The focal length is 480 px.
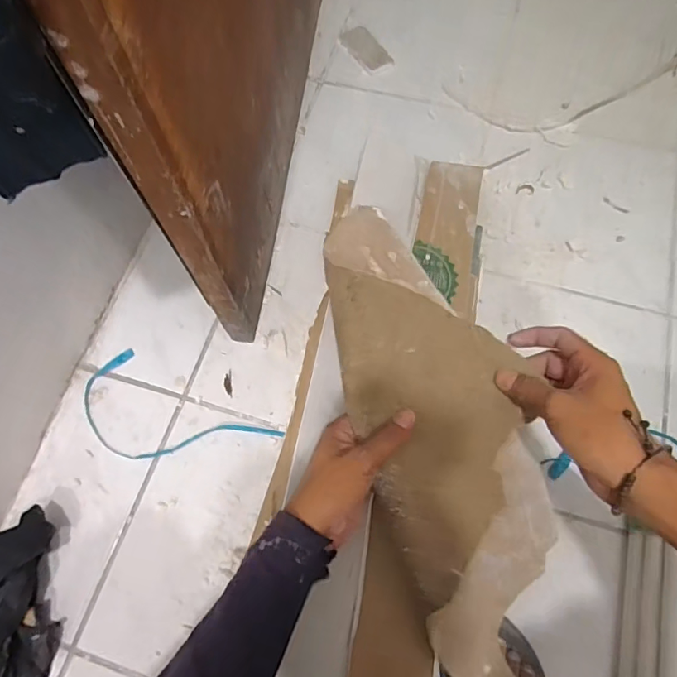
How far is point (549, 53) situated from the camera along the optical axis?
0.89 m

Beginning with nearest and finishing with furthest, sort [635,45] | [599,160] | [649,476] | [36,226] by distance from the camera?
1. [649,476]
2. [36,226]
3. [599,160]
4. [635,45]

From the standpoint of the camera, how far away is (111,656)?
537 mm

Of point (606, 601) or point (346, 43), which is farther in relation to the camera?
point (346, 43)

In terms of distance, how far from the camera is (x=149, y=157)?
34.1 cm

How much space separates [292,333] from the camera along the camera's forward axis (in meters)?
0.68

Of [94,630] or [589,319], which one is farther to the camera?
[589,319]

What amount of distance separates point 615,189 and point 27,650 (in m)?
0.98

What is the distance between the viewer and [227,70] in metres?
0.46

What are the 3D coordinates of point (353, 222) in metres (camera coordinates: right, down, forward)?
(0.017, -0.127, 0.526)

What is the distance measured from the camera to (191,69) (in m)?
0.38

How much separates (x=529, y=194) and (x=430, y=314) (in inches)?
17.96

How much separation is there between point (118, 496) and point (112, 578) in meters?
0.09

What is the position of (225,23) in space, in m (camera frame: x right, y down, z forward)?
(-0.102, -0.284, 0.436)

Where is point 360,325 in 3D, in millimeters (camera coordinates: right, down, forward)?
(19, -11, 409)

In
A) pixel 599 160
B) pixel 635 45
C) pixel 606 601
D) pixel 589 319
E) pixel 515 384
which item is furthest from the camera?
pixel 635 45

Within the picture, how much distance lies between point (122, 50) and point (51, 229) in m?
0.41

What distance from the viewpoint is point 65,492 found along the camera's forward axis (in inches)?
23.68

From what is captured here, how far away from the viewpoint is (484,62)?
87.5cm

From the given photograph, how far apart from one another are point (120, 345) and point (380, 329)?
442 millimetres

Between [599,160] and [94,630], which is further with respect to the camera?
[599,160]

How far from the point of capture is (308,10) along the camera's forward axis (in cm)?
80.1

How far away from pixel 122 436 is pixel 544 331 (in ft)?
1.71
